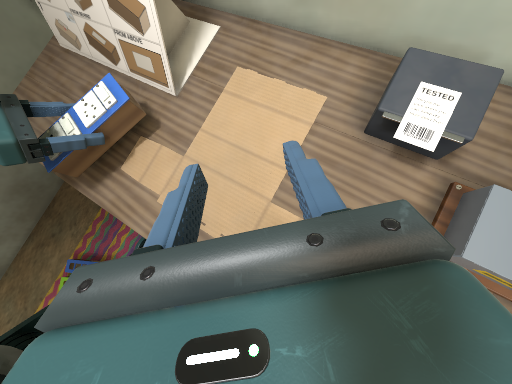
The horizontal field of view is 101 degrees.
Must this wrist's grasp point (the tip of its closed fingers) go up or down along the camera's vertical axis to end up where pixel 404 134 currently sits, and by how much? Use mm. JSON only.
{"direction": "up", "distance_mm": 58}

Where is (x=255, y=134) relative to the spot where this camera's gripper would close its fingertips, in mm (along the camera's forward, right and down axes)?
(258, 8, -92)

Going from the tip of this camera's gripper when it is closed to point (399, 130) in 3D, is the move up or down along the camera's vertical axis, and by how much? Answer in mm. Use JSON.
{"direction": "up", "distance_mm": 64}

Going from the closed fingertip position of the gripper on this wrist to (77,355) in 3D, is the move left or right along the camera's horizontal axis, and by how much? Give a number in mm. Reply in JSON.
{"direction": "left", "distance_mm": 32}

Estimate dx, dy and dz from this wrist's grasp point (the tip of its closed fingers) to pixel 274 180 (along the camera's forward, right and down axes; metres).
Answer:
(0.231, 0.042, -0.002)

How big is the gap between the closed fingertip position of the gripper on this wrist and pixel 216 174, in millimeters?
266

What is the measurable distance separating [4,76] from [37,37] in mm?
264

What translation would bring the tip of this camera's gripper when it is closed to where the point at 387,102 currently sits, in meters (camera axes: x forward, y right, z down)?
(0.146, 0.193, -0.106)

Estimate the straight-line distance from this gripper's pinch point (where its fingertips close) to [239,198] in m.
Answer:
0.241

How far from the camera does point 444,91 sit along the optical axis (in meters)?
0.284

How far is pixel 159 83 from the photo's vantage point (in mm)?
464

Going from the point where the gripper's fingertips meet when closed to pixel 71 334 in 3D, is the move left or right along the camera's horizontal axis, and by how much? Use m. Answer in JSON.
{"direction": "left", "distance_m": 0.037}

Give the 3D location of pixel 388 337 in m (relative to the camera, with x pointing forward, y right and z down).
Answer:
(0.038, 0.024, 0.026)

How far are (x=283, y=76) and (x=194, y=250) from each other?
1.456ft

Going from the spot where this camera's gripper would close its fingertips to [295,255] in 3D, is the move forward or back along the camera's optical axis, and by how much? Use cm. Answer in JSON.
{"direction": "back", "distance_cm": 9.4}

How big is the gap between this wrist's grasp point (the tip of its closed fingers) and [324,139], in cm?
27.6

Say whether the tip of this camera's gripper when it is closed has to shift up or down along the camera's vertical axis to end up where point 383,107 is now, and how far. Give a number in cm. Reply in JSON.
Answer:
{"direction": "up", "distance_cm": 9.9}

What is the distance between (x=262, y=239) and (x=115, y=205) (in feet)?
1.574

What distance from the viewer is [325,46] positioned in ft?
1.381

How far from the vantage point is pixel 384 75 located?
1.261 ft
